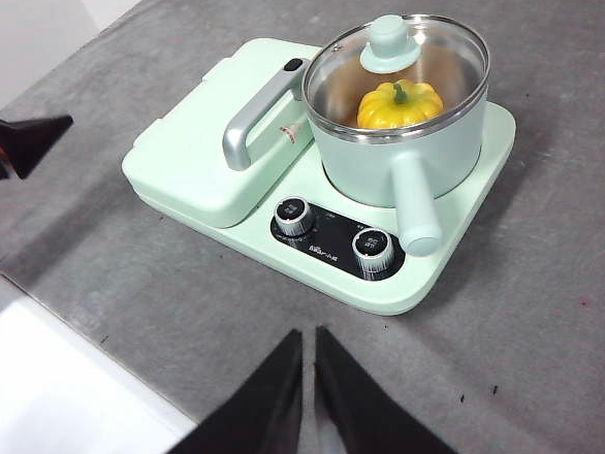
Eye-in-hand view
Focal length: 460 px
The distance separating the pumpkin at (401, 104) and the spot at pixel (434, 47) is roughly 5 cm.
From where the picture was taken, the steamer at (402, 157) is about 37 cm away.
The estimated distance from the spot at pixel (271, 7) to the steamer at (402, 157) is 58 cm.
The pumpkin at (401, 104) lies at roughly 43 cm from the camera.
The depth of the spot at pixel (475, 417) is 35 cm.
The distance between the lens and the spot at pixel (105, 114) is 74 cm.
